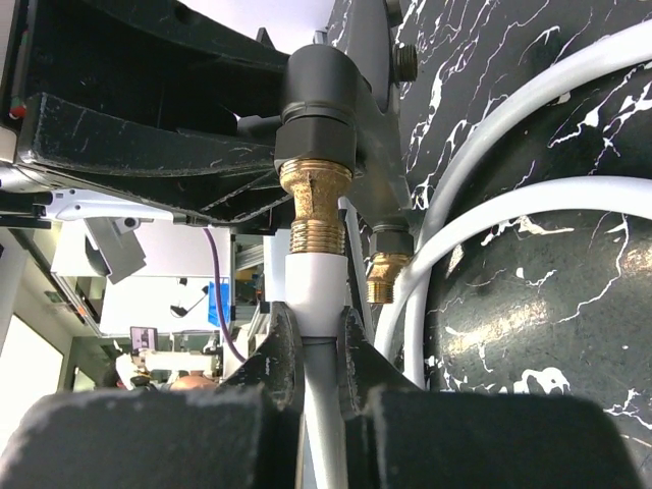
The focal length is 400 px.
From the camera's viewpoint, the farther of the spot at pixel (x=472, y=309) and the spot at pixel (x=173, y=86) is the spot at pixel (x=472, y=309).
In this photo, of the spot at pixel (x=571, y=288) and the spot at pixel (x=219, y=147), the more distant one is the spot at pixel (x=571, y=288).
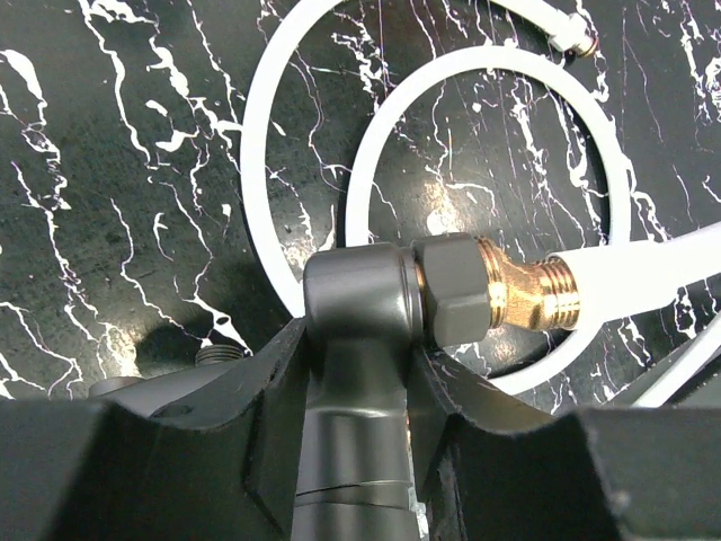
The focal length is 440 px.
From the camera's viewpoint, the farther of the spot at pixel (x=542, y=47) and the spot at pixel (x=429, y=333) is the spot at pixel (x=542, y=47).
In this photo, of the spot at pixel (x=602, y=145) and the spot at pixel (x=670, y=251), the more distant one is the spot at pixel (x=602, y=145).
